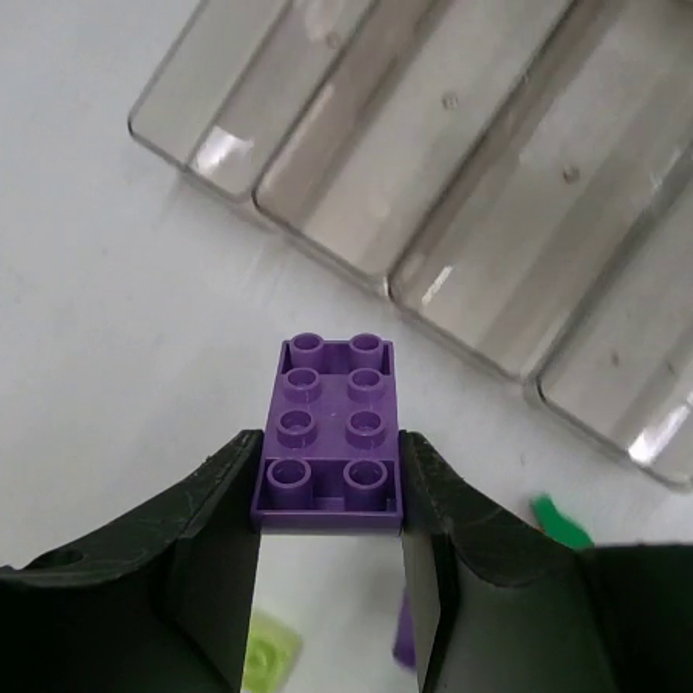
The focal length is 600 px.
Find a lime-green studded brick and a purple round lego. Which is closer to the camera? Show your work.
Lime-green studded brick: at (271, 650), depth: about 31.2 cm
Purple round lego: at (288, 476), depth: about 12.9 cm
Comparison: 12.9 < 31.2
Closer: purple round lego
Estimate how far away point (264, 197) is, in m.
0.34
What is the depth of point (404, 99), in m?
0.33
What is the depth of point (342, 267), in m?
0.34
